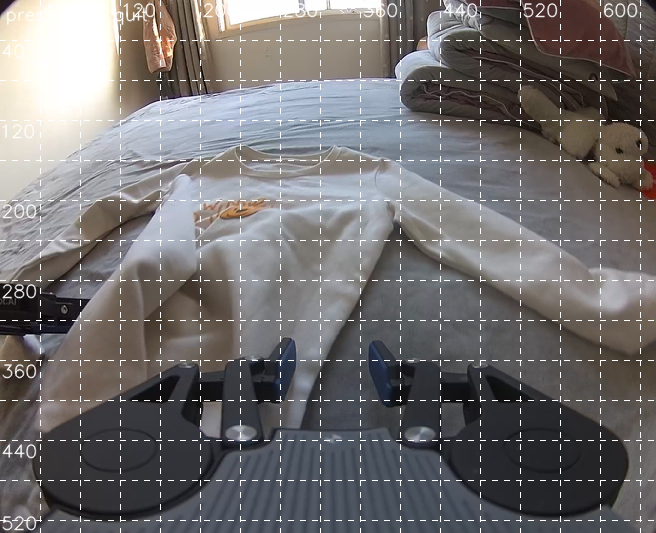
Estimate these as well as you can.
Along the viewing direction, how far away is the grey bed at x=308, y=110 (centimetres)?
68.9cm.
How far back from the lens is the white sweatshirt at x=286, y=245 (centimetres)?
22.0cm.
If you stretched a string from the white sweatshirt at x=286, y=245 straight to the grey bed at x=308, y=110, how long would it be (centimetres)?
61.0cm.
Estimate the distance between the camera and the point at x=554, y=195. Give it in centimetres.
31.4cm.
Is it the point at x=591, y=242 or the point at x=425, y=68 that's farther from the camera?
The point at x=425, y=68.
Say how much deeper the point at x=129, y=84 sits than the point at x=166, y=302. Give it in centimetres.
146.4cm.
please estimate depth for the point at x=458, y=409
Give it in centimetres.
13.2cm.
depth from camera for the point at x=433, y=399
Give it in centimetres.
7.2cm.
